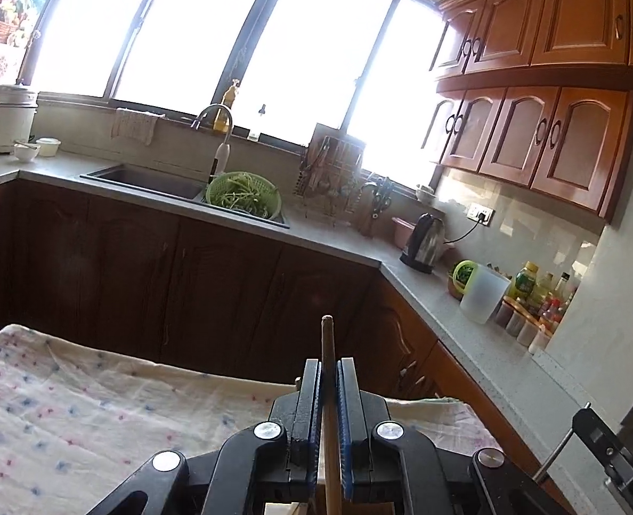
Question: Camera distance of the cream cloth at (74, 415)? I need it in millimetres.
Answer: 265

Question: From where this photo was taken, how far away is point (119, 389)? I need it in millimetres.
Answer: 330

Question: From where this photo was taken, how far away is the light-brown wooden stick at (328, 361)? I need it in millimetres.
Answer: 117

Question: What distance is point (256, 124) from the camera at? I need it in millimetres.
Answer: 1547

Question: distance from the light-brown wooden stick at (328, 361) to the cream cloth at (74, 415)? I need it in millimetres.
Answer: 344

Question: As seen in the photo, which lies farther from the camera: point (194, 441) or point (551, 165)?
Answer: point (551, 165)

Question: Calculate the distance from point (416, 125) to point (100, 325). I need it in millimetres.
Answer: 1880

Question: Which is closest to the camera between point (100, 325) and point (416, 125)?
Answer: point (100, 325)

